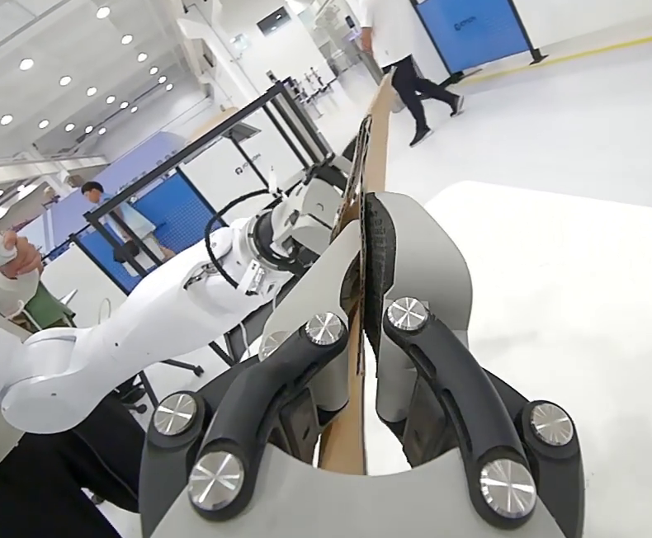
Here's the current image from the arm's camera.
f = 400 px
Prompt: From where this photo was taken, how far away is the surface at (x=139, y=16) in feet?
Response: About 16.5 ft

Prompt: Let me know the depth of the surface at (x=63, y=3). [feet]
Response: About 13.4 ft

Prompt: how far is the surface at (x=139, y=16) from the surface at (x=465, y=58) in real life
[feet]
Response: About 13.9 ft

